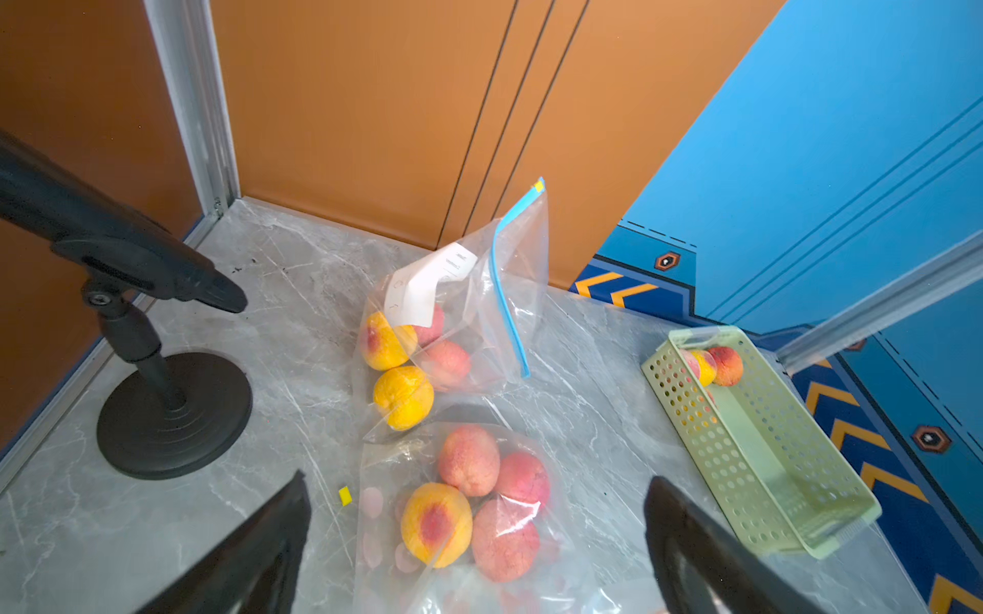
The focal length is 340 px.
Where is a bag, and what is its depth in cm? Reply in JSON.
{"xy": [466, 535], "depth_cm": 31.7}
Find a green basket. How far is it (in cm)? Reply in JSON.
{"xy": [796, 502], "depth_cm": 54.3}
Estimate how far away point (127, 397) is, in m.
0.316
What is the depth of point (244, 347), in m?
0.396
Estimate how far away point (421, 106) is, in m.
0.453
